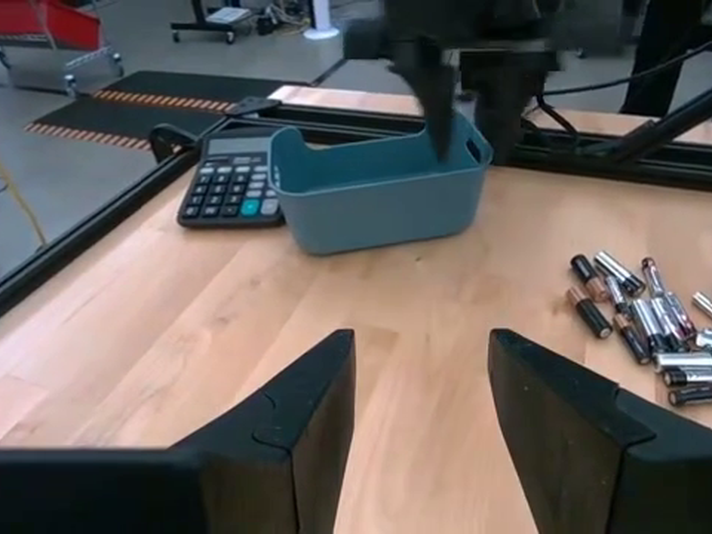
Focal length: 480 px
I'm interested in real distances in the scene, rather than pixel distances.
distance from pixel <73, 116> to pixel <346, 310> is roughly 3.56 metres
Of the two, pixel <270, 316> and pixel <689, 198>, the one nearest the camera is pixel <270, 316>.
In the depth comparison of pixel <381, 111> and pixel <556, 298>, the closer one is pixel <556, 298>.
